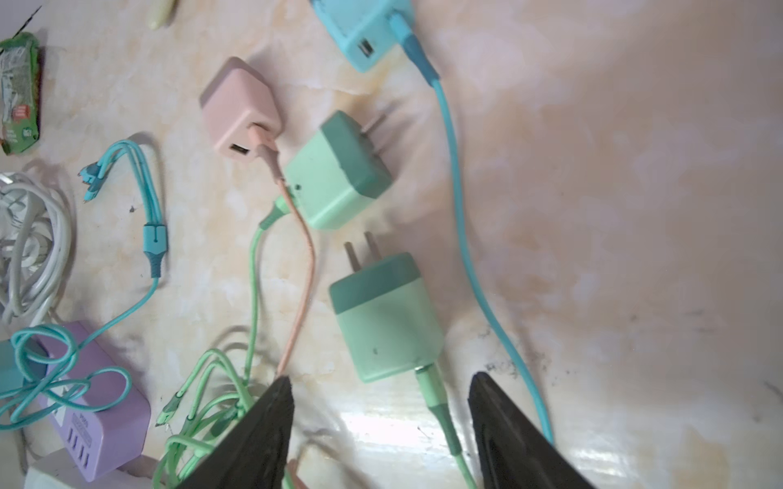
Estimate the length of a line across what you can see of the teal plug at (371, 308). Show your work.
Real span ≈ 4.4 cm
Opposite edges: (337, 321), (425, 288)
Apparent span = √((425 − 337)² + (321 − 288)²) = 94 px
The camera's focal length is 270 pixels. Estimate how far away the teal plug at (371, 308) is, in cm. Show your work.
Depth = focal length × real span / apparent span = 270 × 4.4 / 94 = 12.6 cm
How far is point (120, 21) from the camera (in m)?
0.277
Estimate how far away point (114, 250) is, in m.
0.267
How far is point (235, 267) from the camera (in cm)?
19.7
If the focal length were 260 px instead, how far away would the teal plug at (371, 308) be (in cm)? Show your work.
Depth = focal length × real span / apparent span = 260 × 4.4 / 94 = 12.2 cm
